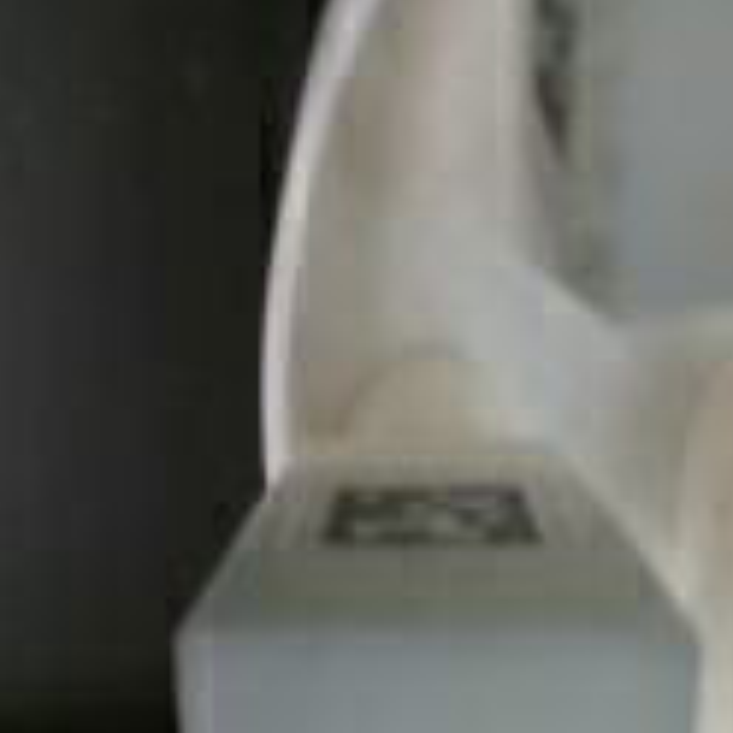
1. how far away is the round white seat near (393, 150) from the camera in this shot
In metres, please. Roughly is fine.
The depth is 0.14 m.
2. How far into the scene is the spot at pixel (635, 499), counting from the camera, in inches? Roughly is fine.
Its depth is about 6 in.
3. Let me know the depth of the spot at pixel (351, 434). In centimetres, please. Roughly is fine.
15 cm from the camera.
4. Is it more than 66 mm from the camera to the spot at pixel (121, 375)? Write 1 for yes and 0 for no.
1
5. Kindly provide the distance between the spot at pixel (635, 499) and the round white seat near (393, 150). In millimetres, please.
Estimated: 52 mm.
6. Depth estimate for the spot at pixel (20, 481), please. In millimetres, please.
About 164 mm.
